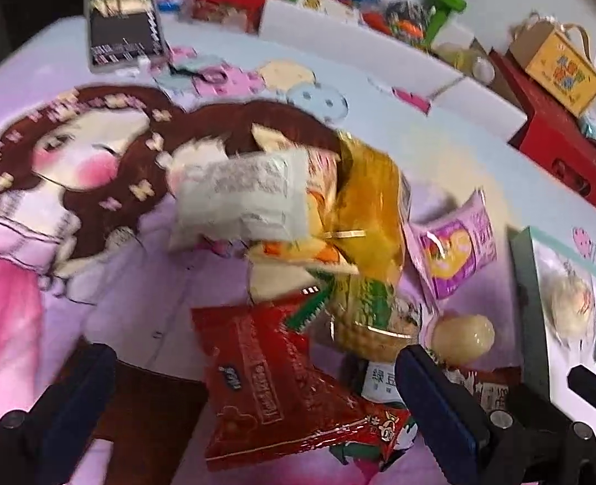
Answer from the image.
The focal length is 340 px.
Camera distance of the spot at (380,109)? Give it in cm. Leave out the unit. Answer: 33
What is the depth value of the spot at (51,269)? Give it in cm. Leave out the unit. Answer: 16
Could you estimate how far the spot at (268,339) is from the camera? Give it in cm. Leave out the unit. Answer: 15
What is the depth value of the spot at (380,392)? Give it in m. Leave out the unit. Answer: 0.17
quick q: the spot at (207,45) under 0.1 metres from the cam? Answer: nope
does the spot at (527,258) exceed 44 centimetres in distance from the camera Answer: nope
